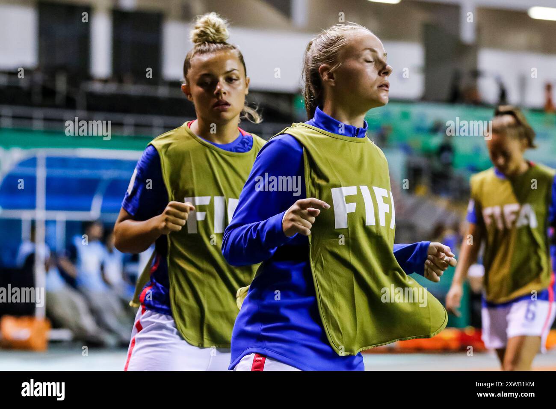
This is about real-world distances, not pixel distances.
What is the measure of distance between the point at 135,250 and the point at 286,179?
99 centimetres

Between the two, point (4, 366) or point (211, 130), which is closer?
point (211, 130)

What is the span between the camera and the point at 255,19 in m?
15.7

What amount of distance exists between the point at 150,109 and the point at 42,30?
3692 millimetres

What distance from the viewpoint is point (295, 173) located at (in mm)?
2402

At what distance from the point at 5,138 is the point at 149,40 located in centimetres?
428

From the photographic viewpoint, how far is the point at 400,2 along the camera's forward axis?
17.5 m

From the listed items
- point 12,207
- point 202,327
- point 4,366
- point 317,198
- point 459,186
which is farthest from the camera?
point 459,186

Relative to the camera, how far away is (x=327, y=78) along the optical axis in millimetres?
2621

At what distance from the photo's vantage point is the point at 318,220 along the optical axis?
2404mm

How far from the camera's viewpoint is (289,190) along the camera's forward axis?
2426mm

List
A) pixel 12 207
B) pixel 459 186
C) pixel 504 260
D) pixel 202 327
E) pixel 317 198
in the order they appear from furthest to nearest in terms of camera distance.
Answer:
pixel 459 186 → pixel 12 207 → pixel 504 260 → pixel 202 327 → pixel 317 198

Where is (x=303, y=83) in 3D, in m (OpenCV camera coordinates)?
(0.09, -0.45, 2.83)

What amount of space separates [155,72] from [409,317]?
506 inches

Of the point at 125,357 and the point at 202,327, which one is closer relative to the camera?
the point at 202,327

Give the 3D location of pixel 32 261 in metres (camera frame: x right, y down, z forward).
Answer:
(-3.50, 0.82, 10.90)

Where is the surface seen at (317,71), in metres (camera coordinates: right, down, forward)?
(0.14, -0.47, 2.70)

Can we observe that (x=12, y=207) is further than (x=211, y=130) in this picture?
Yes

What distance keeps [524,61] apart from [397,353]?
8137 mm

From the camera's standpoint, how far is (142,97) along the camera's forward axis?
42.9ft

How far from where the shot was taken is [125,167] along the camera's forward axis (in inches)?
454

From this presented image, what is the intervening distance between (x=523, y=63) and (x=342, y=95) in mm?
15160

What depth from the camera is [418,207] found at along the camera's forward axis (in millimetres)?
13086
